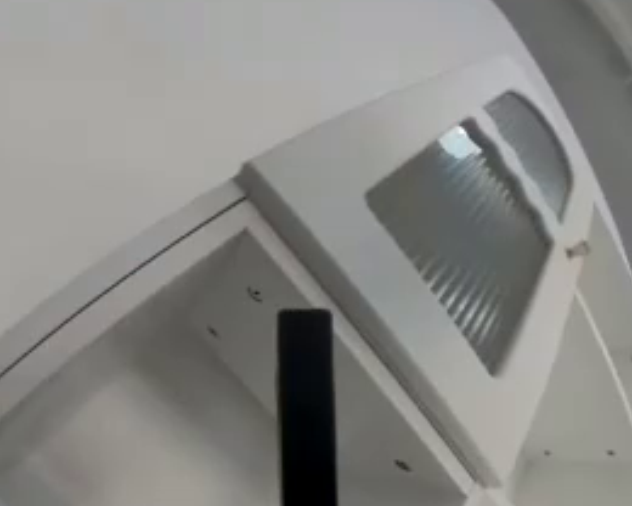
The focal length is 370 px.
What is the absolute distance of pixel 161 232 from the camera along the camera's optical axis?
195 millimetres

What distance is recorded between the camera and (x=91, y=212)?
400 mm

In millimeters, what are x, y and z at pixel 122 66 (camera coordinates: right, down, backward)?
(-282, -290, -511)

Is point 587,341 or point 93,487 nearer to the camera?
point 93,487

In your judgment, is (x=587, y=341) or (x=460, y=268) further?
(x=587, y=341)

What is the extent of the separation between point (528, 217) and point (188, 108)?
18.85 inches

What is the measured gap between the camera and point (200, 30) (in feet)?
2.036

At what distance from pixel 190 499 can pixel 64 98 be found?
21.22 inches

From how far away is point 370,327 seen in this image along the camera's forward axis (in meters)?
0.225

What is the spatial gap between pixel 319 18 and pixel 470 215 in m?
0.723

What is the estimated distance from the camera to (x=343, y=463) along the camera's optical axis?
0.336 metres

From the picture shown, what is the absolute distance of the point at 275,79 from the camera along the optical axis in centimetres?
65.2

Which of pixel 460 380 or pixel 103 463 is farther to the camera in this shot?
pixel 103 463

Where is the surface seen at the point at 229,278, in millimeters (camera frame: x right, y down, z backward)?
(-64, 18, -268)

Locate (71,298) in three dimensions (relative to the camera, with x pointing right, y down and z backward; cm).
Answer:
(-11.9, 1.7, -15.9)

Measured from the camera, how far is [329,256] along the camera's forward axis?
22.2 centimetres

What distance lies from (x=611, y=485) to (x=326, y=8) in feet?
3.820

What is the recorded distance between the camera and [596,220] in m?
0.624

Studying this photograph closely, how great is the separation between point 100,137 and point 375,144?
365 millimetres

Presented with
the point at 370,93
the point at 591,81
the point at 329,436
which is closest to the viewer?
the point at 329,436

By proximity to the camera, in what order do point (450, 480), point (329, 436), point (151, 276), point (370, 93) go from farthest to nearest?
point (370, 93), point (450, 480), point (151, 276), point (329, 436)

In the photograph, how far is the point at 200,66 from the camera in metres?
0.580

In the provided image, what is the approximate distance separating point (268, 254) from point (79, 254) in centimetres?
28.1
